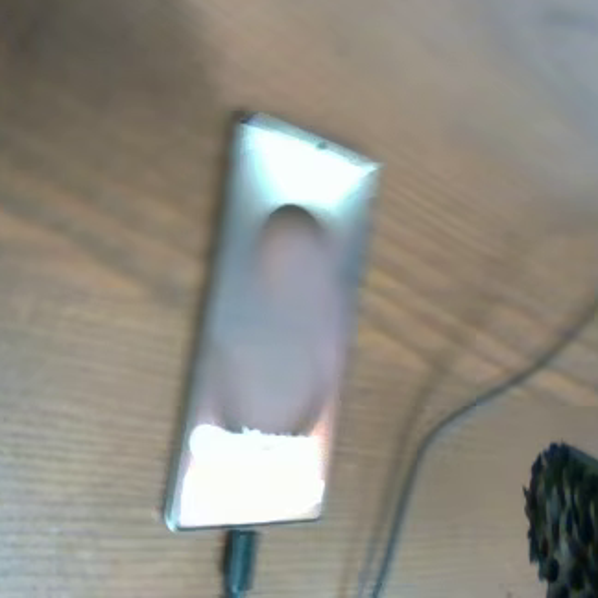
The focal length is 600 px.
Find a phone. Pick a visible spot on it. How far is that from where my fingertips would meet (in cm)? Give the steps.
Where the fingertips would meet: at (238, 478), depth: about 9.5 cm
Phone: at (250, 467), depth: about 24.2 cm
Forward = object depth - fingertip depth = 24.2 - 9.5 = 14.7 cm
Right of the fingertips: about 0.3 cm
Down from the fingertips: about 4.8 cm
Total distance = sqrt(forward^2 + right^2 + down^2) = sqrt(14.7^2 + 0.3^2 + 4.8^2) = 15.5 cm
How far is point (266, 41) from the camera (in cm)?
25.4
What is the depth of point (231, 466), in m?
0.24
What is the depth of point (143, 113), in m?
0.22
